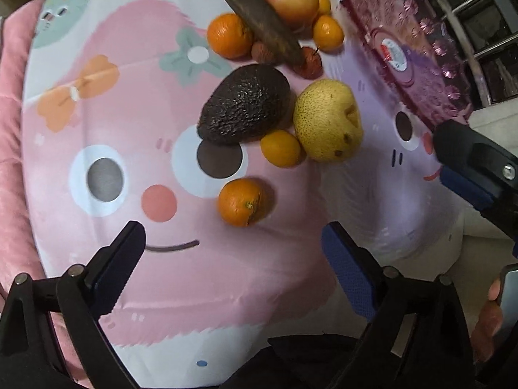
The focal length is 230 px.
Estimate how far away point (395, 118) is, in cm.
23.2
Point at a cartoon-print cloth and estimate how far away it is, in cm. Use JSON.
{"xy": [123, 69], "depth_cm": 19.7}
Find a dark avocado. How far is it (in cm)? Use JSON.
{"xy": [249, 102], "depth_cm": 15.9}
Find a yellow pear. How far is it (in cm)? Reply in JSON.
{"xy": [326, 114], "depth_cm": 15.8}
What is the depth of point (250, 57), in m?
0.212
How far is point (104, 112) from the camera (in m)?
0.192
